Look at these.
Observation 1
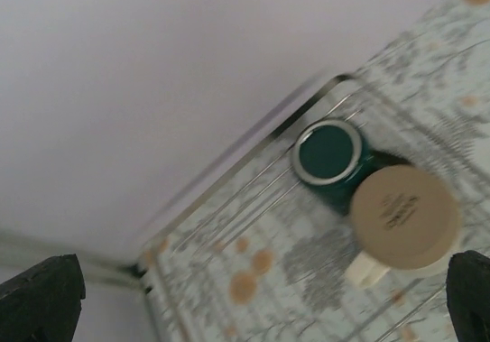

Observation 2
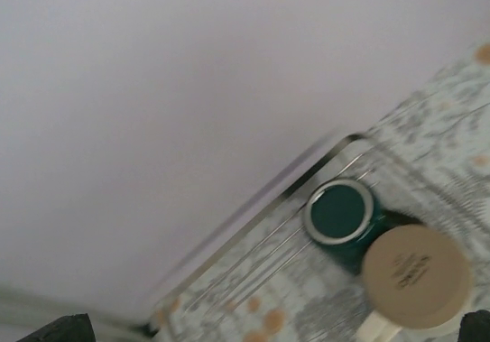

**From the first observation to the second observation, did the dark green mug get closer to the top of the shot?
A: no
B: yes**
A

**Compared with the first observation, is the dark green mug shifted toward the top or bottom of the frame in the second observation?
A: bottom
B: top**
A

